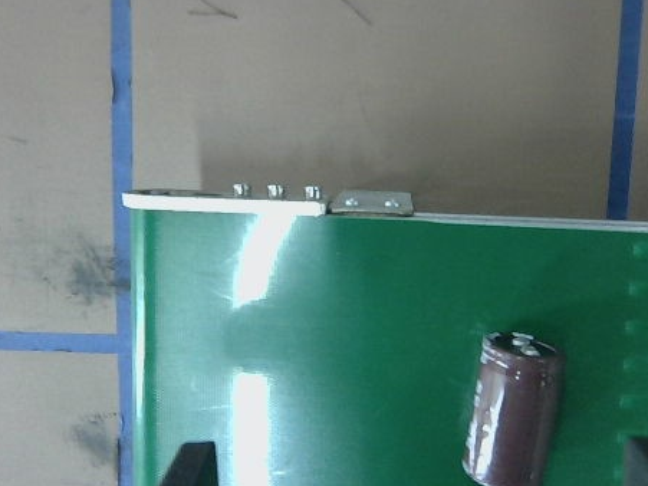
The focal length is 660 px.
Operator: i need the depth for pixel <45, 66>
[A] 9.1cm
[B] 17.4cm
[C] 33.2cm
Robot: C
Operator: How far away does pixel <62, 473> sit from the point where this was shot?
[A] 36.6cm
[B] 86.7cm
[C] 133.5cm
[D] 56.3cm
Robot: A
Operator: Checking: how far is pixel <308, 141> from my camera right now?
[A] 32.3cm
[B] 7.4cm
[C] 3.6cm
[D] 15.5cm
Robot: A
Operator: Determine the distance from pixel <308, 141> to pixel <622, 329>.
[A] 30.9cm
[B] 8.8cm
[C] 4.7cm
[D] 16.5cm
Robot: D
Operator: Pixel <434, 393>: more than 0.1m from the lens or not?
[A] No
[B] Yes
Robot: B
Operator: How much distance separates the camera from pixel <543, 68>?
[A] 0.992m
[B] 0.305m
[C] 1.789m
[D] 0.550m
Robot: B
